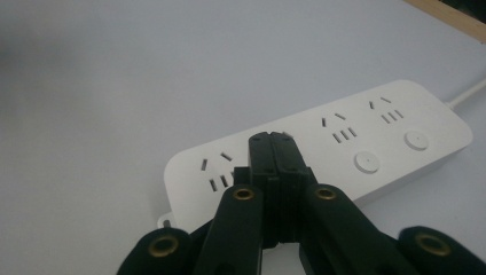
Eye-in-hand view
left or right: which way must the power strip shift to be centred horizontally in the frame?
Left.
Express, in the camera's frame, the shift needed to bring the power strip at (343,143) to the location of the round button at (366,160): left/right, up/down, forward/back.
Right 0.011m, then down 0.010m, then back 0.008m.
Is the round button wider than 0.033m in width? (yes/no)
No.
